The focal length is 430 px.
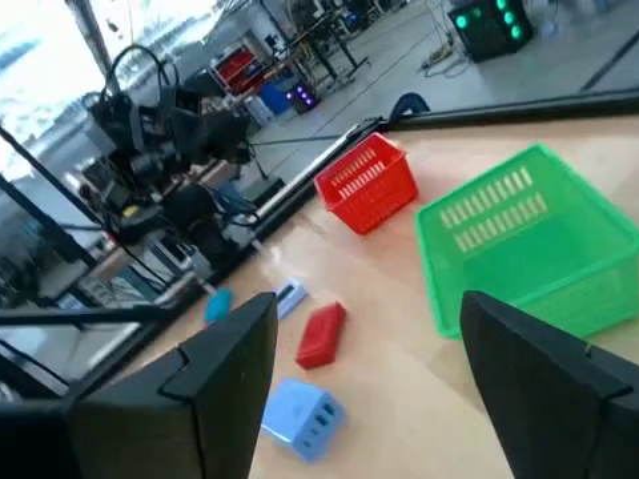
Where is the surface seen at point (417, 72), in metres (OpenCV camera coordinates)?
(0.985, -1.677, 4.293)

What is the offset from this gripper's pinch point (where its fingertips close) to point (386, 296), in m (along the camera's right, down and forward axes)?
(0.049, 0.035, 0.295)

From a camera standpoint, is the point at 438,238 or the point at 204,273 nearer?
the point at 438,238

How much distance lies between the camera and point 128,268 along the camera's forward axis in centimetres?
192.5

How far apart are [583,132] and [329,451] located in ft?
1.184

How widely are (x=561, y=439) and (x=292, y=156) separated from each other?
15.373 ft

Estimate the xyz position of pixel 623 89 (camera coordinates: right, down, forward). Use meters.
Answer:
(0.278, -0.137, 0.381)

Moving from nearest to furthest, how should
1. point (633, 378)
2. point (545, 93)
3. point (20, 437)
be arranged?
point (20, 437) < point (633, 378) < point (545, 93)

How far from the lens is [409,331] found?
1.138ft

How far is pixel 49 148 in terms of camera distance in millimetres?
4657

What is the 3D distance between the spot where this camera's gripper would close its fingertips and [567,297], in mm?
153

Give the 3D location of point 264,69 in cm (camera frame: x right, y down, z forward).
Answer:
(-68.7, -212.4, 541.7)

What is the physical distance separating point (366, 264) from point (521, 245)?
17.6 centimetres

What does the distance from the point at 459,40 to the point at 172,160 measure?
3.793 metres

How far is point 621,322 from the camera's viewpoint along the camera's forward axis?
9.36 inches

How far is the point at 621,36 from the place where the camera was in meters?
2.378

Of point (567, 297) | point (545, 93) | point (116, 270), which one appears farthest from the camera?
point (545, 93)

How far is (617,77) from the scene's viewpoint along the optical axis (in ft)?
6.841

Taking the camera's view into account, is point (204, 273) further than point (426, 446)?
Yes

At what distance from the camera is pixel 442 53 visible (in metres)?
4.292

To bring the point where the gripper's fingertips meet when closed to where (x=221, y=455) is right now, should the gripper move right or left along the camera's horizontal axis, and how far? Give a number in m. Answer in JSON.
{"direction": "left", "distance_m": 0.030}

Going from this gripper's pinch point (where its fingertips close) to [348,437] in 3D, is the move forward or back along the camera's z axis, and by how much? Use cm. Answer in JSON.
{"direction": "forward", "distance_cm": 19.6}

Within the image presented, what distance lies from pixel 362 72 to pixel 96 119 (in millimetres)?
5078

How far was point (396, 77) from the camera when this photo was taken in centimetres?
454.4

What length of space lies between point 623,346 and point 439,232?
15.3 cm

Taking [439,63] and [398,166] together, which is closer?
[398,166]

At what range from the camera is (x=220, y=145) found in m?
0.587
